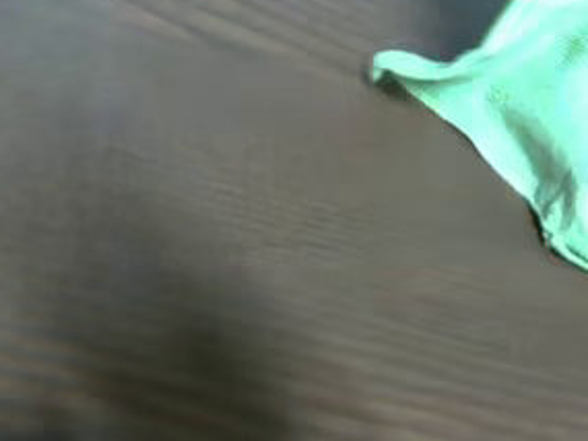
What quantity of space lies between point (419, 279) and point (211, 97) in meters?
0.118

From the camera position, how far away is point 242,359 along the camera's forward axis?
0.232 m

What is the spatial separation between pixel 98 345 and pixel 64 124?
0.091m

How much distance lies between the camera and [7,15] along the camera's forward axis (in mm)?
271

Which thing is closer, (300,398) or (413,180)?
(300,398)

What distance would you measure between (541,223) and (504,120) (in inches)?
2.17

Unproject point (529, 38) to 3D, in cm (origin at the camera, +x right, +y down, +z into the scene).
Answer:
(10.8, -8.4, 32.1)

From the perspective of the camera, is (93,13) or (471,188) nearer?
(93,13)

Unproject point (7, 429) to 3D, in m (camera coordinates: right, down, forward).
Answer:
(-0.085, 0.062, 0.190)

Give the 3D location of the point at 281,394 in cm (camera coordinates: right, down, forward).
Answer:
(-0.5, 6.0, 23.1)

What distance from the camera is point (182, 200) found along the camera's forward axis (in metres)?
0.257

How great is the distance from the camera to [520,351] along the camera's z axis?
0.284 m

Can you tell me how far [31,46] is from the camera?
26.8 centimetres

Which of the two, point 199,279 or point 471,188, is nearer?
point 199,279

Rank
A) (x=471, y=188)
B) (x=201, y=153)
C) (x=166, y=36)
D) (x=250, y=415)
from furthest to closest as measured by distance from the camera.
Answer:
(x=471, y=188) → (x=166, y=36) → (x=201, y=153) → (x=250, y=415)

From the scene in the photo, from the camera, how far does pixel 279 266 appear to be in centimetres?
25.8

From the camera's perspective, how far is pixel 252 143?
0.941 feet

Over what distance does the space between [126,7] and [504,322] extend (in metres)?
0.216

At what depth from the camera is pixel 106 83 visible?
0.895 ft

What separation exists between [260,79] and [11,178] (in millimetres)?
125

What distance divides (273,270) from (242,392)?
0.051m

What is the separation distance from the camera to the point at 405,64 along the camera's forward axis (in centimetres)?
33.1

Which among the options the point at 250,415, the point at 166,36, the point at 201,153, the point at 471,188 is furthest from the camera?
the point at 471,188
